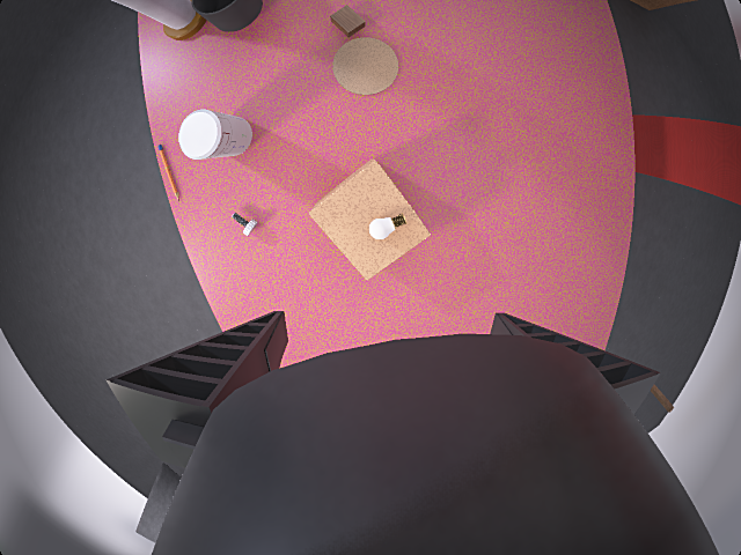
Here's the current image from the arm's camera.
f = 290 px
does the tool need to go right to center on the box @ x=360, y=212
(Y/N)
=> N
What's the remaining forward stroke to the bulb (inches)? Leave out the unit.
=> 10.4
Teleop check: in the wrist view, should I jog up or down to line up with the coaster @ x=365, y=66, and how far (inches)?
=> up: 8.2
